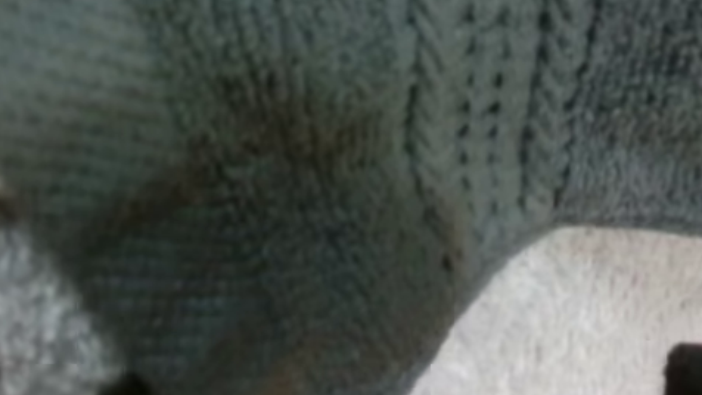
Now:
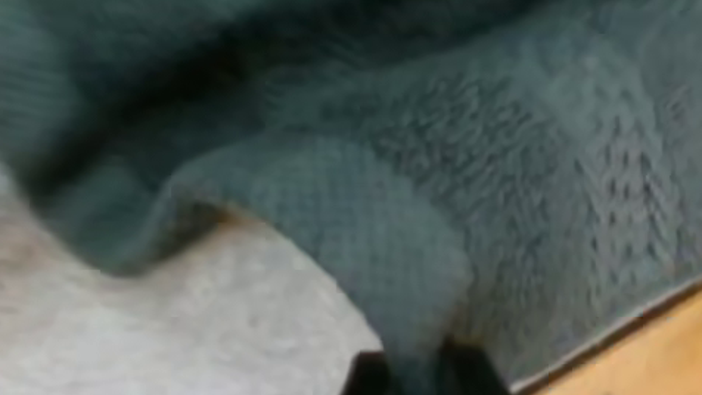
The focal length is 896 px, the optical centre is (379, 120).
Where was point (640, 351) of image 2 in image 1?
out of view
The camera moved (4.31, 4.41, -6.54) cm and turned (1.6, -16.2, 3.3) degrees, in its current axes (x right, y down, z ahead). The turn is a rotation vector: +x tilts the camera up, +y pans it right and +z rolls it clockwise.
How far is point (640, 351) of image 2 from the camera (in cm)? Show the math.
In image 1: out of view, so can't triangulate
Estimated depth ≈ 26.9 cm
